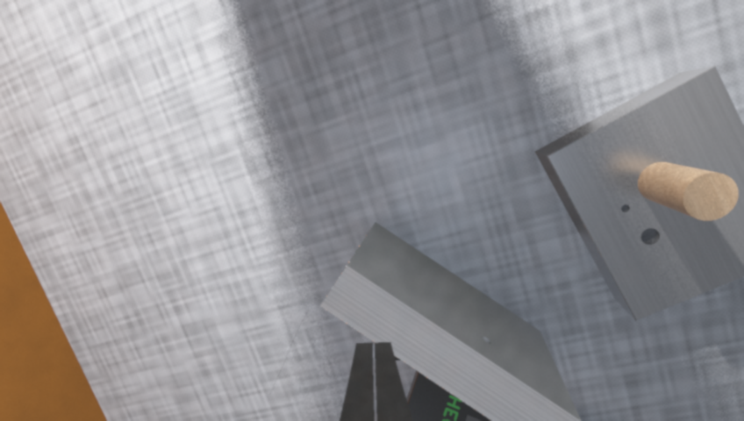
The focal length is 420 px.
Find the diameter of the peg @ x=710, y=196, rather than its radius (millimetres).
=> 20
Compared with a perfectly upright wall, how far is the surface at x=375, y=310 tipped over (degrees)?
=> 90
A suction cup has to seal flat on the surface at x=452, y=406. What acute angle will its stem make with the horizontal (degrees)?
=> 61
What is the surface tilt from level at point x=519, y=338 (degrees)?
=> 90
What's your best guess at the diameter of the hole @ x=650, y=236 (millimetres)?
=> 9
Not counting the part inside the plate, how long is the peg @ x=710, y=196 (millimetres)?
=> 42
